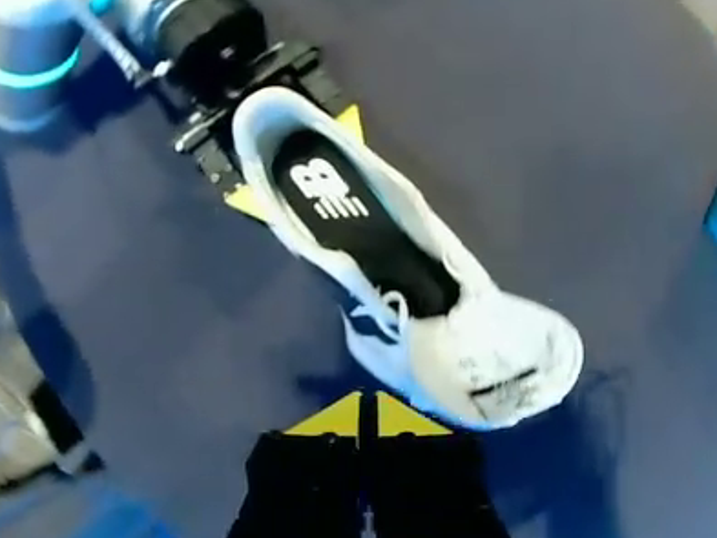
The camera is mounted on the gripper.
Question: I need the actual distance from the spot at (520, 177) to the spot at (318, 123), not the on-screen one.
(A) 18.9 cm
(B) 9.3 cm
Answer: A

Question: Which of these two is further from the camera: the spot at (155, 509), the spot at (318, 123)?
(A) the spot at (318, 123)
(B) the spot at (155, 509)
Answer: B

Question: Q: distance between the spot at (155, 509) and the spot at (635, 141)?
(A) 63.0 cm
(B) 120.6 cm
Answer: A

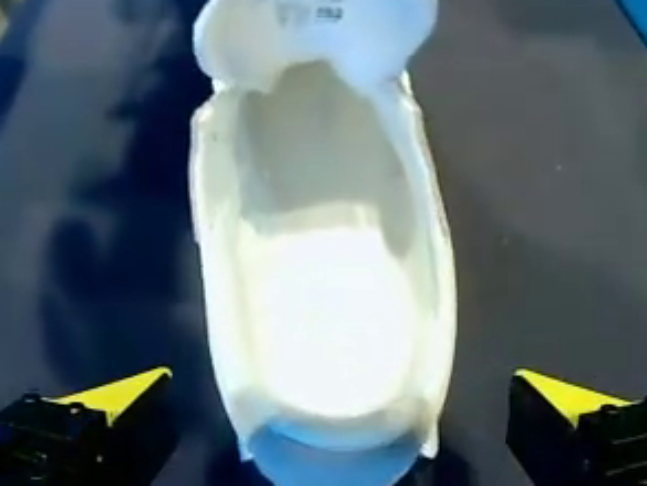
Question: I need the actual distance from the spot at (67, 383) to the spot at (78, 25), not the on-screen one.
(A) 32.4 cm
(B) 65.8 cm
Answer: A

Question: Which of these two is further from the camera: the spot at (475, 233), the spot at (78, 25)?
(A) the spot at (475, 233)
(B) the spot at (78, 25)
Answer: B

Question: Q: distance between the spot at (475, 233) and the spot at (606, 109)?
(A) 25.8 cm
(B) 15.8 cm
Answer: B

